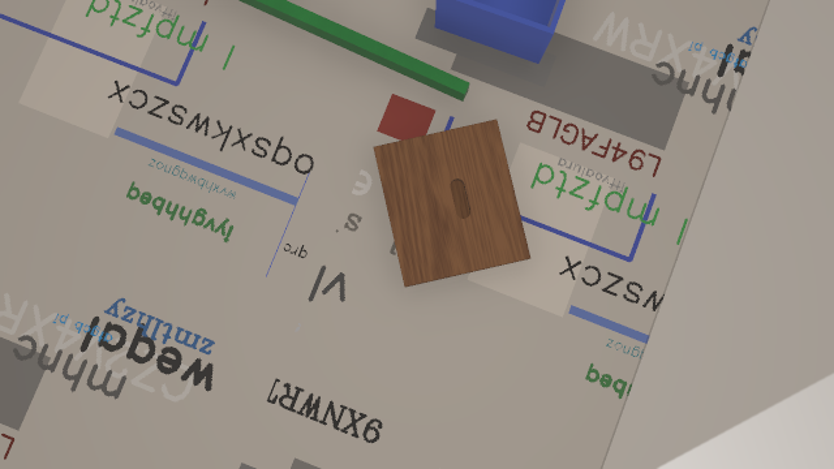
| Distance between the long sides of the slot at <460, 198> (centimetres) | 1.0 |
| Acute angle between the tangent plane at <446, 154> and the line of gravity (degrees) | 90 |
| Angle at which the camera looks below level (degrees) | 84 |
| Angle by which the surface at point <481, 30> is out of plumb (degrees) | 0 |
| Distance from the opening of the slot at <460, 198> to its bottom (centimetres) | 0.7 |
